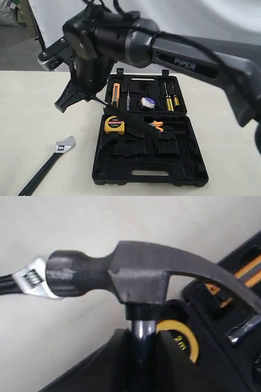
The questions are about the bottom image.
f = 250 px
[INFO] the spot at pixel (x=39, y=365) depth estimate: 26.5 centimetres.
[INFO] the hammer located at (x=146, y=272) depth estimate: 9.6 centimetres.
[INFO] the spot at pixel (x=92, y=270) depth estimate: 10.1 centimetres.
